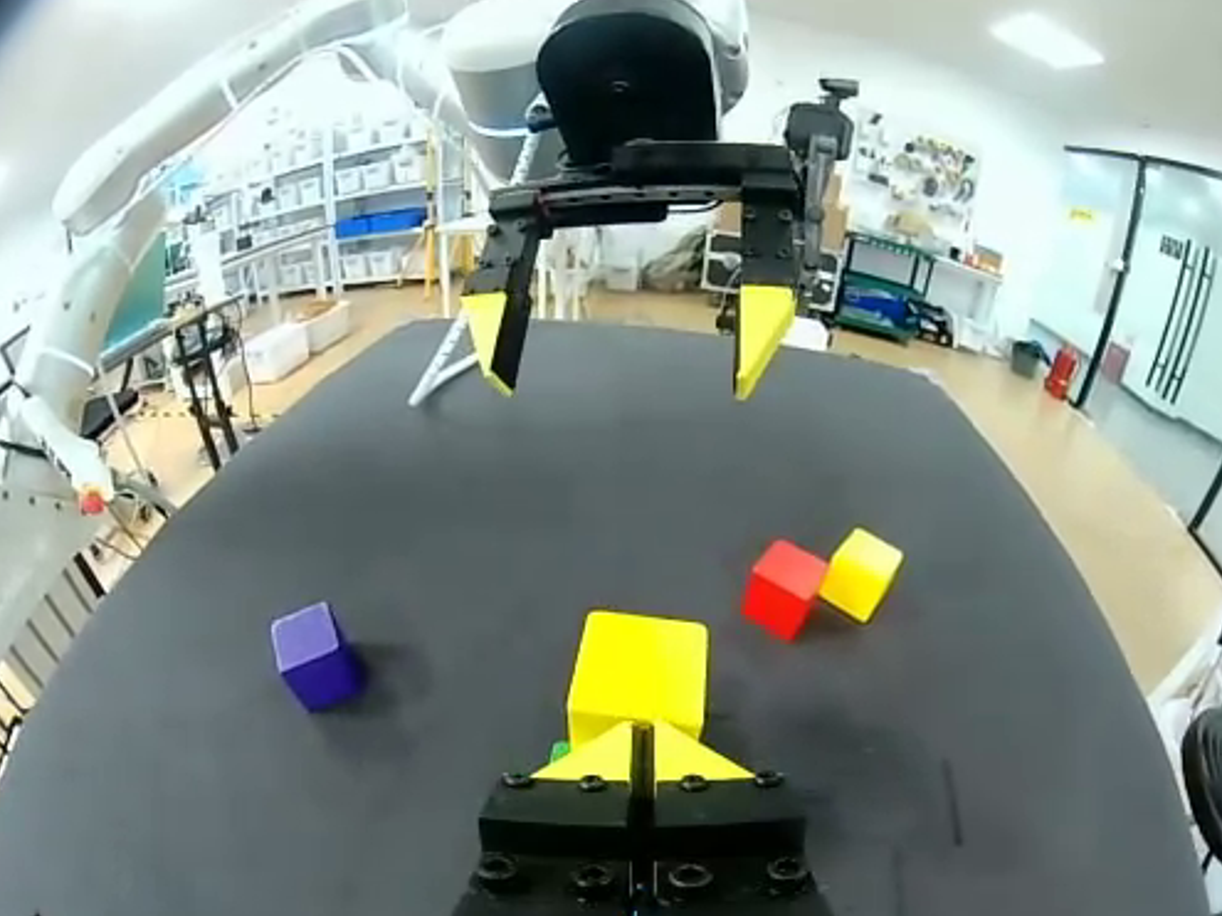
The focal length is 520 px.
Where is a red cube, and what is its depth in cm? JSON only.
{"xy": [786, 578], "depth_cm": 23.5}
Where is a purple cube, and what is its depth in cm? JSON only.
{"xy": [314, 655], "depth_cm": 17.0}
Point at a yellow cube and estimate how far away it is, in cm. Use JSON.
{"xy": [862, 566], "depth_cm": 24.6}
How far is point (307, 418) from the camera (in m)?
0.373
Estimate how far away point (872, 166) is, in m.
3.114
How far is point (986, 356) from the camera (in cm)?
366.9
